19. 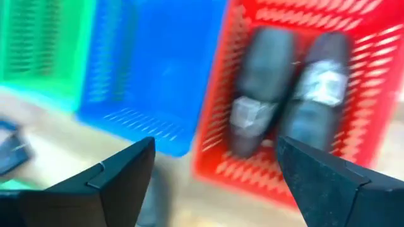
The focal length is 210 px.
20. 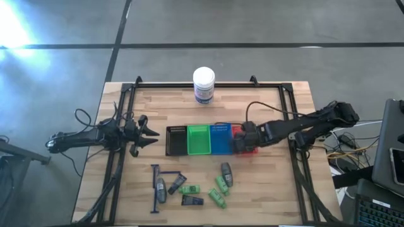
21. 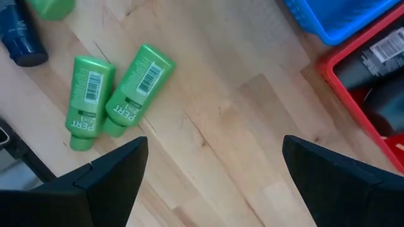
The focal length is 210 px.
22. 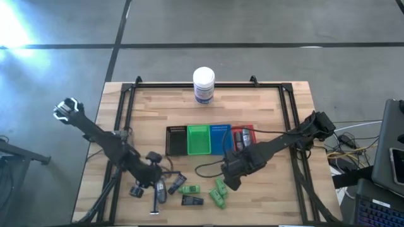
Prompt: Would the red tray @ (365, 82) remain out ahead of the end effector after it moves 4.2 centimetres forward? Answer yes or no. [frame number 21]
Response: Yes.

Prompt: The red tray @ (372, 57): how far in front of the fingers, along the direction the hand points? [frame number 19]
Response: Roughly 5.1 centimetres.

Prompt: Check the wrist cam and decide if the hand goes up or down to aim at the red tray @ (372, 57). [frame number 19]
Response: Up.

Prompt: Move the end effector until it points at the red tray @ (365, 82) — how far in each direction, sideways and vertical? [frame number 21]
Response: Right: 13.3 centimetres; up: 1.8 centimetres.

